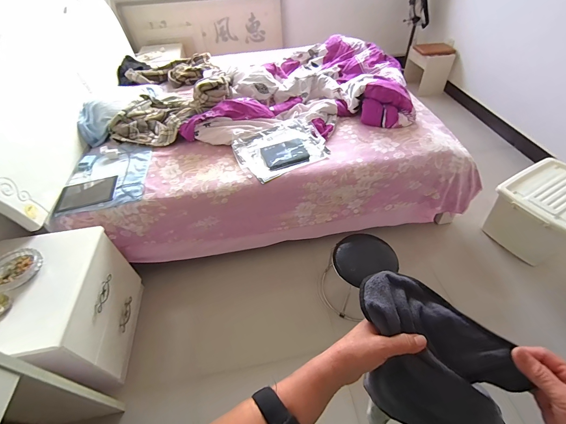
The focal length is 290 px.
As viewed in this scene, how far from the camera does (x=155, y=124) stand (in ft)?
5.21

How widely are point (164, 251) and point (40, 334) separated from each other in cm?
60.5

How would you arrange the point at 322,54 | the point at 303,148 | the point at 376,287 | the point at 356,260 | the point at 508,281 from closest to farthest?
the point at 376,287 → the point at 356,260 → the point at 303,148 → the point at 508,281 → the point at 322,54

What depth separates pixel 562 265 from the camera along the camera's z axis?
1.35 m

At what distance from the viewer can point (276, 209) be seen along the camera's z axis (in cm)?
138.4

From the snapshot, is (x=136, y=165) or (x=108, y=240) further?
(x=136, y=165)

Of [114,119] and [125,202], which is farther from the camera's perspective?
[114,119]

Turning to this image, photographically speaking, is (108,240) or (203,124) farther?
(203,124)

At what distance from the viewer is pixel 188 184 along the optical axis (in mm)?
1303

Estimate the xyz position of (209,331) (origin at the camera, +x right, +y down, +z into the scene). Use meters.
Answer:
(-0.374, 0.606, 1.483)

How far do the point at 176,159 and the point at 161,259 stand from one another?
1.660 ft

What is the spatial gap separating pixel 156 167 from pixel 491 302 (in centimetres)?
194.6

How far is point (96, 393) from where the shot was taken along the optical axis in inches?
41.43

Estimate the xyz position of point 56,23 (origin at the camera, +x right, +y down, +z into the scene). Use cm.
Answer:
(-122.4, -102.3, 156.8)

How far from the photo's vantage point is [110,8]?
2119 mm

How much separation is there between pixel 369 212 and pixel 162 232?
1.03 meters

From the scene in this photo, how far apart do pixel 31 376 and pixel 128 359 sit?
1.733ft

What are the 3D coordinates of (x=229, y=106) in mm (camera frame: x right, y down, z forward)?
(-275, -546, 1481)

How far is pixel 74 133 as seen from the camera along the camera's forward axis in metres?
1.46

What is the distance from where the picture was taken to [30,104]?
1288 mm

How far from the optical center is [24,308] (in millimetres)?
940

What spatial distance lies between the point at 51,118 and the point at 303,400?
1.66m

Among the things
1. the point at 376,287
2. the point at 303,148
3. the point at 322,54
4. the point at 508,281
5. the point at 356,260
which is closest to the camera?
the point at 376,287
